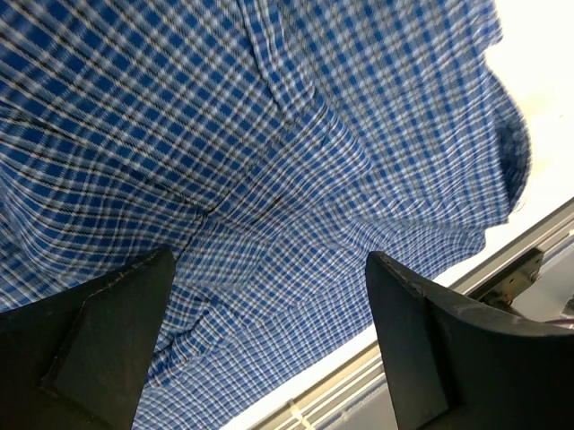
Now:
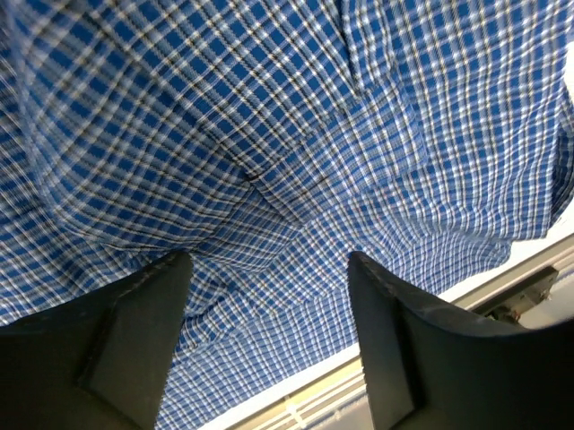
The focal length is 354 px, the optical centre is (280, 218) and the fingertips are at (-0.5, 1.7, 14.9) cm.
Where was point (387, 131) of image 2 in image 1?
[325, 149]
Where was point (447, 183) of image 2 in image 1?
[401, 183]
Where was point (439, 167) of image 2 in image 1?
[389, 171]
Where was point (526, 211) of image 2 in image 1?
[483, 201]
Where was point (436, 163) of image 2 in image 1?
[386, 167]
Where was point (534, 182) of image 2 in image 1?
[483, 174]
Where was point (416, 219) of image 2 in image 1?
[379, 219]
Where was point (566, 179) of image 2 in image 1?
[518, 166]
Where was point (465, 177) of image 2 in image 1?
[417, 177]
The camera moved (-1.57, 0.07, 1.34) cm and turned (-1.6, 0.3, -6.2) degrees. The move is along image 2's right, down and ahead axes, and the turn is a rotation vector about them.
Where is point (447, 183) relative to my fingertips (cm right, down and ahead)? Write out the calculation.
Match in image 1: (401, 183)
Lens distortion: small
Without the rotation = (401, 183) rotated by (1.6, -0.3, 6.2) degrees = (403, 186)
Disparity in x = 403 - 447 = -44 px
Pixels from centre = 403 - 280 = 123 px
Depth = (focal length * move right - pixels from centre * move ahead) / disparity = (354 * (-1.57) - 123 * 1.34) / (-44) = (-555.78 - 164.82) / (-44) = -720.6 / (-44) = 16.4 cm
Right of the camera ~ 7.9 cm
Down from the camera ~ -1.7 cm
Offset = (right, down, depth) - fingertips = (7.9, -1.7, 16.4) - (-0.5, 1.7, 14.9) = (8.4, -3.4, 1.5) cm
If I closed now, would that point be between the fingertips? no
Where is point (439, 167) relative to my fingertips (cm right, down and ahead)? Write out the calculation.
Match in image 1: (389, 171)
Lens distortion: small
Without the rotation = (389, 171) rotated by (1.6, -0.3, 6.2) degrees = (392, 173)
Disparity in x = 392 - 439 = -47 px
Pixels from centre = 392 - 280 = 112 px
Depth = (focal length * move right - pixels from centre * move ahead) / disparity = (354 * (-1.57) - 112 * 1.34) / (-47) = (-555.78 - 150.08) / (-47) = -705.86 / (-47) = 15.0 cm
Right of the camera = (x - centre x) * depth / focal length = (439 - 280) * 15.0 / 354 = 6.7 cm
Down from the camera = (y - centre y) * depth / focal length = (167 - 218) * 15.0 / 354 = -2.2 cm
Offset = (right, down, depth) - fingertips = (6.7, -2.2, 15.0) - (-0.5, 1.7, 14.9) = (7.2, -3.9, 0.1) cm
If I closed now, would that point be between the fingertips? no
